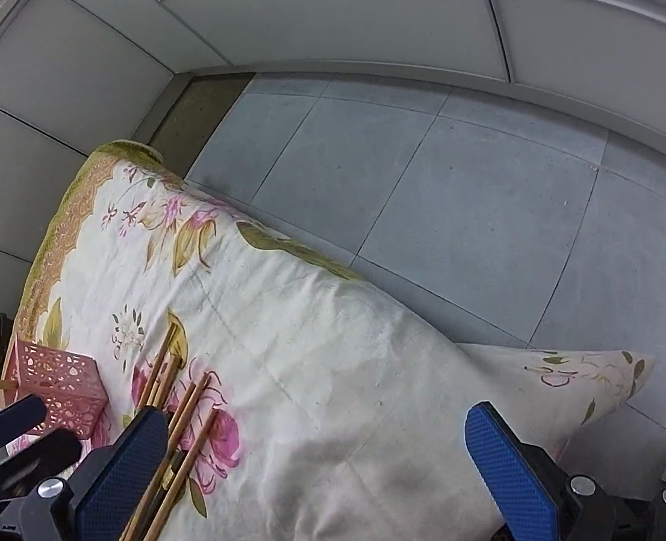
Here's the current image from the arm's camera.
Prompt: In this picture, how far from the camera is the surface at 252,228 in cm?
Response: 28.1

Prompt: Camera-to-surface at 473,309 range in cm?
Response: 47.3

Prompt: From the camera, how far is the surface at 118,304 in cm?
Response: 34.0

Prompt: How far is the surface at 241,56 from me, looking through this camera in cm?
Response: 79.8

Prompt: What's the depth to the surface at 375,312 in cm?
Response: 20.0

Prompt: What is the depth value of the surface at 268,488 in cm?
Response: 18.7

Prompt: Could you estimate how far the surface at 203,293 is from the camera in cm?
Response: 26.6

